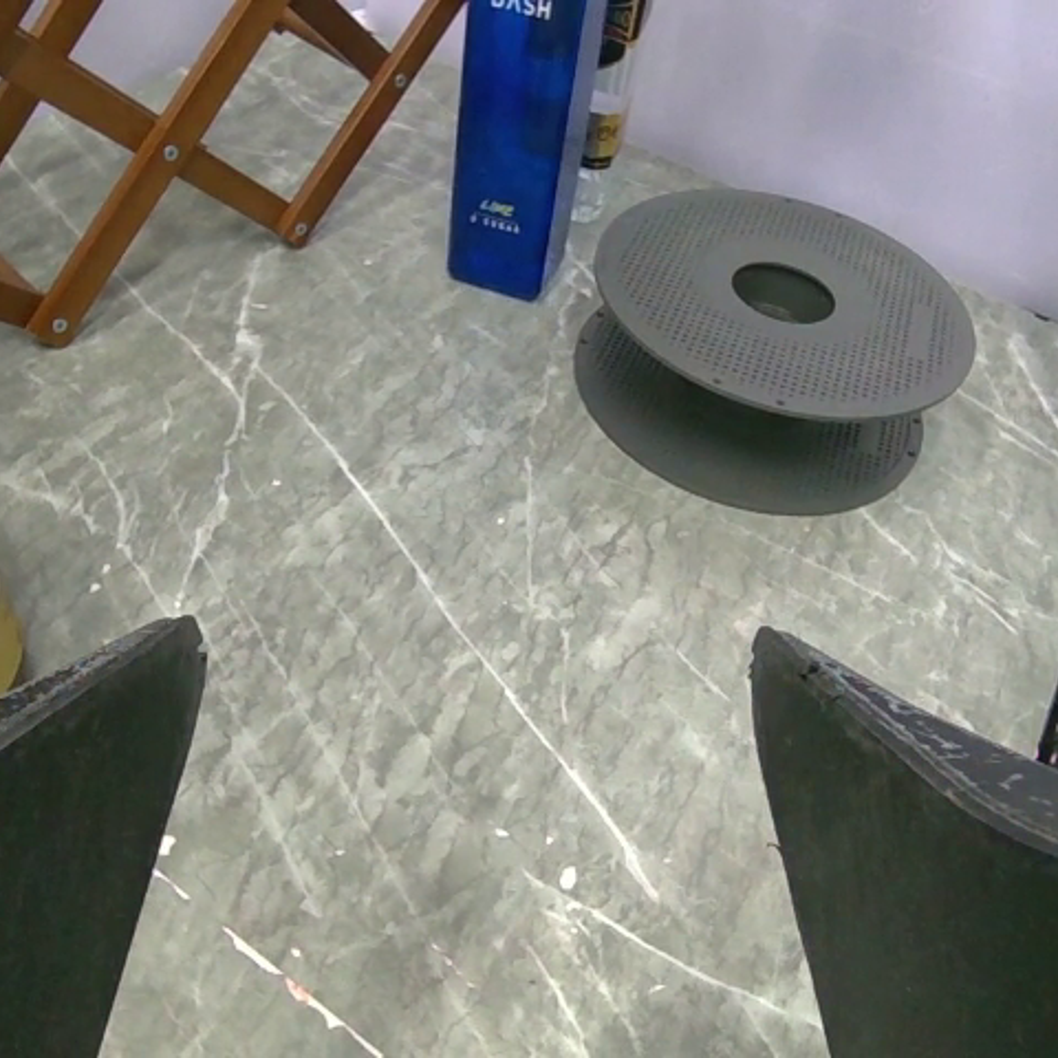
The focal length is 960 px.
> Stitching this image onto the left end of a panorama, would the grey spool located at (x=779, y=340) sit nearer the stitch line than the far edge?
yes
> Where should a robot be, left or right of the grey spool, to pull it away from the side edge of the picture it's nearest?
left
